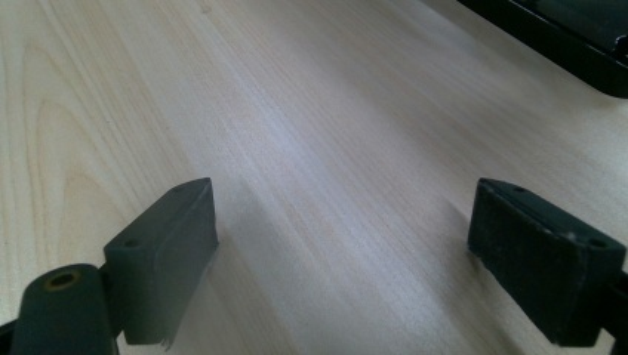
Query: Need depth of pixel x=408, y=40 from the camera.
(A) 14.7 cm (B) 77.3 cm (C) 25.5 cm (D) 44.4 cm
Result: A
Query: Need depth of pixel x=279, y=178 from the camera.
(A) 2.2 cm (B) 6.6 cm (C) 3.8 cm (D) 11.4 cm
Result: D
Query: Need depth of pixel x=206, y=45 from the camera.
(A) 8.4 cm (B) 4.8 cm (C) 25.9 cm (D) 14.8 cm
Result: D
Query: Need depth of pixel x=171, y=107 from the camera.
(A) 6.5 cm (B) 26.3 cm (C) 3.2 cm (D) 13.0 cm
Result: D
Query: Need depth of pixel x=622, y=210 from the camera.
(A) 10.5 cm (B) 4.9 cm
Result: A
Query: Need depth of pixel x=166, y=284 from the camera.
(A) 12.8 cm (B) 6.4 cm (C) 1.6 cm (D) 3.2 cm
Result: B
